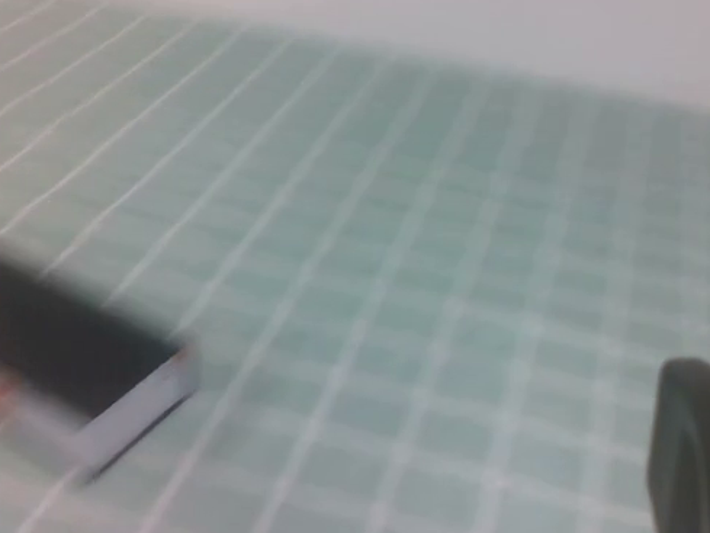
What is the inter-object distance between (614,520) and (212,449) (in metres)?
0.197

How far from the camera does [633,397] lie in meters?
0.487

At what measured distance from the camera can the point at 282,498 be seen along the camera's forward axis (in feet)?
1.364

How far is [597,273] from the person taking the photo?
1.906 ft

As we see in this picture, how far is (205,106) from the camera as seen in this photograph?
0.744 m

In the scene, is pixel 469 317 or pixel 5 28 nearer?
pixel 469 317

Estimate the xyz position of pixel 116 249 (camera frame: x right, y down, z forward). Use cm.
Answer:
(-15.2, -1.1, 57.4)

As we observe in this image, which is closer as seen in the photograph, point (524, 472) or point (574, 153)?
point (524, 472)

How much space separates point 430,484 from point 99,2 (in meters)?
0.678

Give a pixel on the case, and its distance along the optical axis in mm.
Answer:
(55, 336), 443 mm

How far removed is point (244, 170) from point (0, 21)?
35.6 centimetres

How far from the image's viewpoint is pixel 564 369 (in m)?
0.502

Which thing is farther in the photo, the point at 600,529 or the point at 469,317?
the point at 469,317

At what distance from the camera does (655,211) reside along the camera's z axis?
64.8cm

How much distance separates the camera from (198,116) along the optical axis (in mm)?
729

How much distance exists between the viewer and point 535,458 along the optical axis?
446 mm

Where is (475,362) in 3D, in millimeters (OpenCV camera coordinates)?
(69, 55, 502)

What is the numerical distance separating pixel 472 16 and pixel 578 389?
414 mm
